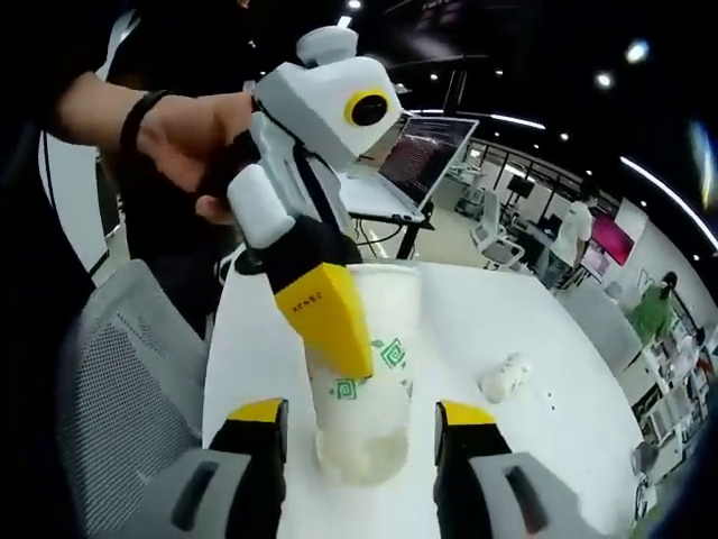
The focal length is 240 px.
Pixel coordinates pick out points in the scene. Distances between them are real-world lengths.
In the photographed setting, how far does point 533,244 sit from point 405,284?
4.242 metres

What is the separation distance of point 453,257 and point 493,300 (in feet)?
7.359

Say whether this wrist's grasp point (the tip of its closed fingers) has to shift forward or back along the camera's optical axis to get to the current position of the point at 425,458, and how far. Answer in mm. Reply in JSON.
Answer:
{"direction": "forward", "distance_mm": 107}

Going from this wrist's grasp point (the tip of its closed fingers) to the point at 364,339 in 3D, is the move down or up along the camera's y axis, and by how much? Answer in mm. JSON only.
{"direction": "up", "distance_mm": 34}

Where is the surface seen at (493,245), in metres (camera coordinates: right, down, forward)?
(1.155, -0.366, 1.794)

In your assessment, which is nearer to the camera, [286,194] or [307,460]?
[286,194]

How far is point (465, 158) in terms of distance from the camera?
16.200 feet

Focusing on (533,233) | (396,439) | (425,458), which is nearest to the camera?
(396,439)

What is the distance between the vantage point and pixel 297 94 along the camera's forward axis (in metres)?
0.084

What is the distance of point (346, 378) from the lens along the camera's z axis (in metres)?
0.099

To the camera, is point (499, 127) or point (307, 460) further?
point (499, 127)

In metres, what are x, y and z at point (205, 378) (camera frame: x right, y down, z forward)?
(-0.205, 0.122, 0.248)

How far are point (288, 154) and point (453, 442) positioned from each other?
0.148 metres

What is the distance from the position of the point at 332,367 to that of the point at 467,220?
528.8 centimetres

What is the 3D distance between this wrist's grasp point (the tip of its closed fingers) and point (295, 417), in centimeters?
18.2

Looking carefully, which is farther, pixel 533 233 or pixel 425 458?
pixel 533 233

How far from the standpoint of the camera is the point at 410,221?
1.498ft

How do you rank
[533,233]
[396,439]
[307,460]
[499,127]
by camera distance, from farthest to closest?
[499,127] > [533,233] > [307,460] > [396,439]

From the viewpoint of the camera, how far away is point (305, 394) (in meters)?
0.277

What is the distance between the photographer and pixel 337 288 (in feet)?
0.276

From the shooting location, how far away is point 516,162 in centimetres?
419.1

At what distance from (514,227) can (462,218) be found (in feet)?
4.128

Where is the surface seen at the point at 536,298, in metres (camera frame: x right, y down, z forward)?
(0.688, 0.041, 0.731)

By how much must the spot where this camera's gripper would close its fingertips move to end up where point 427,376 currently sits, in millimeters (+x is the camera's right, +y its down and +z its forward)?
(97, 87, 218)

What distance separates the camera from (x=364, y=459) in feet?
0.319

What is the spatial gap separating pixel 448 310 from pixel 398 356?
43.9 cm

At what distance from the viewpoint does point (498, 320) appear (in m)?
0.530
